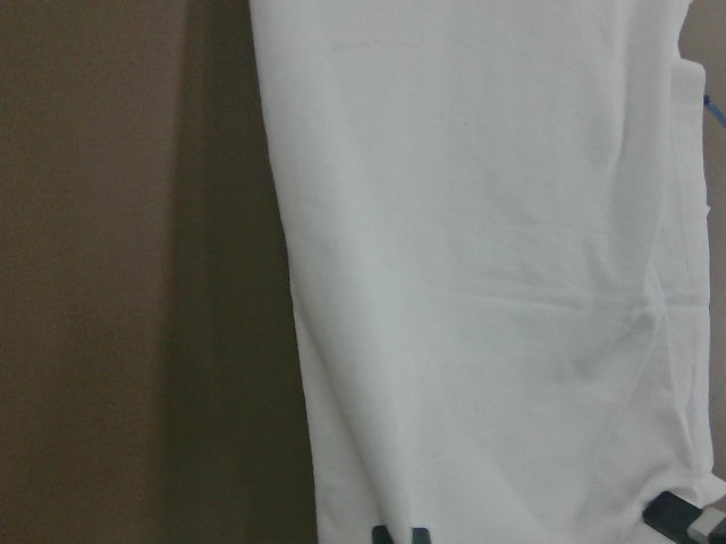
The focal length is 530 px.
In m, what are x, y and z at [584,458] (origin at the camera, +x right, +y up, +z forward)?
(0.111, -0.092, 0.265)

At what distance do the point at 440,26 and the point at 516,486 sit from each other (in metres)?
0.209

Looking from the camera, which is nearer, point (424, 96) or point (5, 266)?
point (5, 266)

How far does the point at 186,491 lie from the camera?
161 mm

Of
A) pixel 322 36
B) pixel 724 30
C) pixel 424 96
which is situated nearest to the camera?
pixel 322 36

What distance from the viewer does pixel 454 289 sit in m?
0.228

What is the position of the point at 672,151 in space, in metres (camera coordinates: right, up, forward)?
(0.201, 0.081, 0.343)

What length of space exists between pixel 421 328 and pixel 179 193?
0.107 meters

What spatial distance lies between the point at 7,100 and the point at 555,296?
9.23 inches

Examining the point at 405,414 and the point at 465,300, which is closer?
the point at 405,414

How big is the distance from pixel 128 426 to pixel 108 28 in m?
0.120

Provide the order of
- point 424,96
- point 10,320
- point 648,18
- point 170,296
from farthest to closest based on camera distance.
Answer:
point 648,18 → point 424,96 → point 170,296 → point 10,320

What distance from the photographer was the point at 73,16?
0.154m

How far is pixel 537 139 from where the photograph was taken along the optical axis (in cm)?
26.5

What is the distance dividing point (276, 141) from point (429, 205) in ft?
0.250

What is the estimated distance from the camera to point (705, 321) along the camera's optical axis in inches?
14.05

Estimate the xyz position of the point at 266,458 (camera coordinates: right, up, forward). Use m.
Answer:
(-0.033, -0.061, 0.176)

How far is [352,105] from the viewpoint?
204 mm

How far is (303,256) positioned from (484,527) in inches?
5.61

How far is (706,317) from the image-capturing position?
1.176 ft

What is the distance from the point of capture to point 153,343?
0.159 metres

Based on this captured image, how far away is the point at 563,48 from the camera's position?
0.282 meters

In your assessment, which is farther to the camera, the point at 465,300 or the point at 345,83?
the point at 465,300
